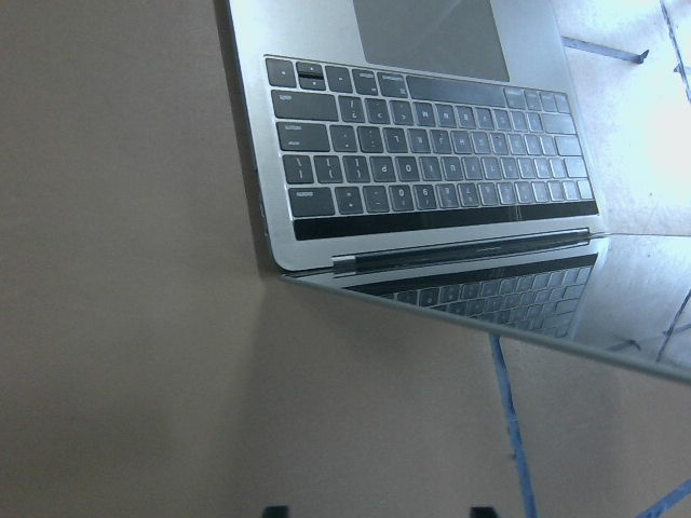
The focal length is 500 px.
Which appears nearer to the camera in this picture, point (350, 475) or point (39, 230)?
point (39, 230)

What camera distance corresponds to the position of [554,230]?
1.228 ft

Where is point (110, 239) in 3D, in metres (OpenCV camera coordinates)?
(-0.104, -0.010, 0.221)

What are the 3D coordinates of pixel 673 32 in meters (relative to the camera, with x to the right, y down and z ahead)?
(0.384, -0.270, 0.586)

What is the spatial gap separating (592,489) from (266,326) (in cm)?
26.7

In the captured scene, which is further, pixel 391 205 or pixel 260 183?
pixel 391 205

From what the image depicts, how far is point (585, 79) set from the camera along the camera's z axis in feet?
1.503

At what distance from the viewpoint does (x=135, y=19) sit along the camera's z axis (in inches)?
9.77

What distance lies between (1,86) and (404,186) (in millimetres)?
207

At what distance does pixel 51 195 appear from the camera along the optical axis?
213 mm

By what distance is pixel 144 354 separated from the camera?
0.719ft

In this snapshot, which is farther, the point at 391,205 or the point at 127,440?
the point at 391,205

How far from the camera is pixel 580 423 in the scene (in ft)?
1.174

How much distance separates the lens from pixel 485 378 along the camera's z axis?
12.58 inches

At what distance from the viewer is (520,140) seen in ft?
1.236

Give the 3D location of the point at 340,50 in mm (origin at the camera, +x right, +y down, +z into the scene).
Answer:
(-3, -128, 304)

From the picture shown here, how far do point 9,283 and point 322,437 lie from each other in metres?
0.156

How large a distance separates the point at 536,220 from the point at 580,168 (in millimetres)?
82

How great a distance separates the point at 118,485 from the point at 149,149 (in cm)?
14.8

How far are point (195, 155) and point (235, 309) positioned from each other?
7.9 cm

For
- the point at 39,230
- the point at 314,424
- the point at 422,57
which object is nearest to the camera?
the point at 39,230

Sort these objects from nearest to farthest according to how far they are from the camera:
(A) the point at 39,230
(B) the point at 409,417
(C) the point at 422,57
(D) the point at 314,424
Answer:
(A) the point at 39,230 → (D) the point at 314,424 → (B) the point at 409,417 → (C) the point at 422,57

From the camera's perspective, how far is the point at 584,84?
1.494 ft
